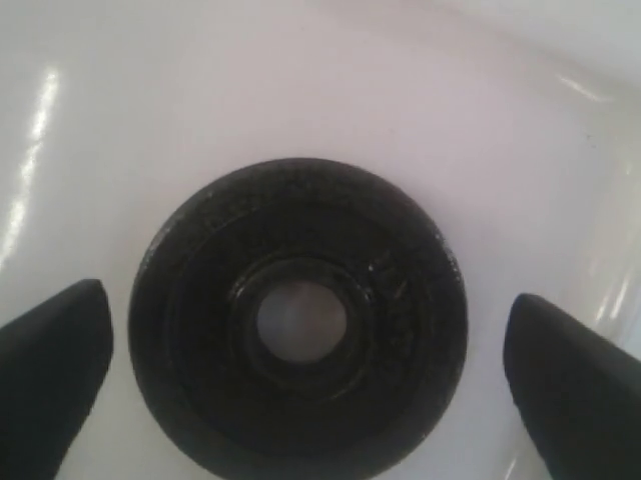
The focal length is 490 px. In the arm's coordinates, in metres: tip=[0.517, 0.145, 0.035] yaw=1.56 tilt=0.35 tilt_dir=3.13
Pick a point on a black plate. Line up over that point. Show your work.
Black plate: pixel (195, 331)
Going straight down, the gripper lands at: (315, 323)
Offset right in the image ~ -0.034 m
Offset up in the image ~ 0.000 m
Image right, in the arm's axes = (cos(yaw), sin(yaw)) = (cos(1.56), sin(1.56)) = (0.011, 1.000)
Image up, in the arm's axes = (-sin(yaw), cos(yaw)) = (-1.000, 0.011)
Move = offset right * image right + offset up * image up = -0.034 * (0.011, 1.000) + 0.000 * (-1.000, 0.011) = (0.000, -0.034) m
Target = tip + move = (0.517, 0.145) + (0.000, -0.034) = (0.517, 0.111) m
Length of the move = sqrt(0.000**2 + (-0.034)**2) = 0.034 m
Lined up before the move (within 0.02 m)? 0.034 >= 0.02, so no
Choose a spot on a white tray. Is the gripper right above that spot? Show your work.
White tray: pixel (301, 81)
Going straight down, the gripper lands at: (315, 323)
Offset right in the image ~ -0.007 m
Offset up in the image ~ 0.076 m
Image right, in the arm's axes = (cos(yaw), sin(yaw)) = (cos(1.56), sin(1.56)) = (0.011, 1.000)
Image up, in the arm's axes = (-sin(yaw), cos(yaw)) = (-1.000, 0.011)
Move = offset right * image right + offset up * image up = -0.007 * (0.011, 1.000) + 0.076 * (-1.000, 0.011) = (-0.076, -0.006) m
Target = tip + move = (0.517, 0.145) + (-0.076, -0.006) = (0.441, 0.139) m
Length of the move = sqrt((-0.076)**2 + (-0.006)**2) = 0.076 m
Lined up (within 0.02 m)? 0.076 >= 0.02, so no
